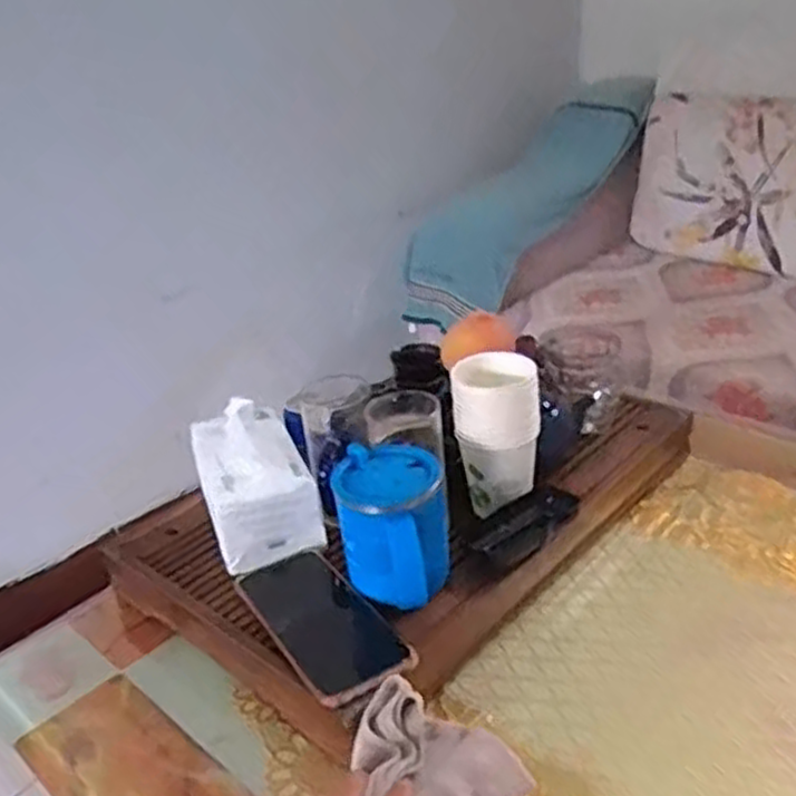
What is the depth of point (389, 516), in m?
0.605
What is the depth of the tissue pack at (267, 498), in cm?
71.7
